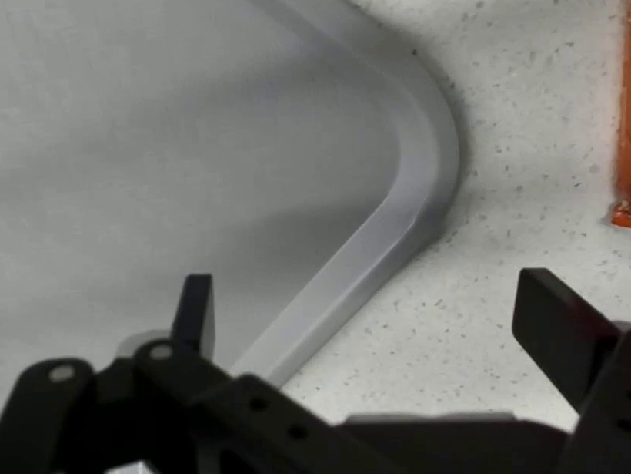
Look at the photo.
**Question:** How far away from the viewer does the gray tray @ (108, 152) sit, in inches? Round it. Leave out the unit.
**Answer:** 9

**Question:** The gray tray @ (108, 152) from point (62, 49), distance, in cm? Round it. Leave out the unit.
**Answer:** 4

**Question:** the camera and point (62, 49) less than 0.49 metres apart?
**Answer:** Yes

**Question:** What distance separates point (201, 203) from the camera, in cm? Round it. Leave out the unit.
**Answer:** 24

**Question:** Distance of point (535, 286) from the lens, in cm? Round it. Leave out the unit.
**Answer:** 15

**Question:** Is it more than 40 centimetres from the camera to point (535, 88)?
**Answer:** No

